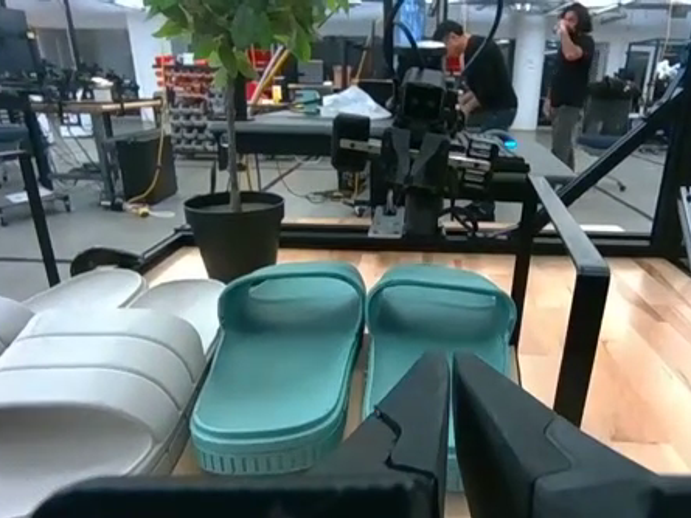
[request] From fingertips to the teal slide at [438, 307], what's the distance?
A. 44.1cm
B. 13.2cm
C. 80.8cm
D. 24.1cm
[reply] D
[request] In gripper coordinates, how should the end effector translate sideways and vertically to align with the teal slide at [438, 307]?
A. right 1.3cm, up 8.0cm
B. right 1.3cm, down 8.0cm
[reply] B
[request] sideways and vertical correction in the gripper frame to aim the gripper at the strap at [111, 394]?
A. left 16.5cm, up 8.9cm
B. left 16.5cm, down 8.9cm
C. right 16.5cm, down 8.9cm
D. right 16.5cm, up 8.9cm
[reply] B
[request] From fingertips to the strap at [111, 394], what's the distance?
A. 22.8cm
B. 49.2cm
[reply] A
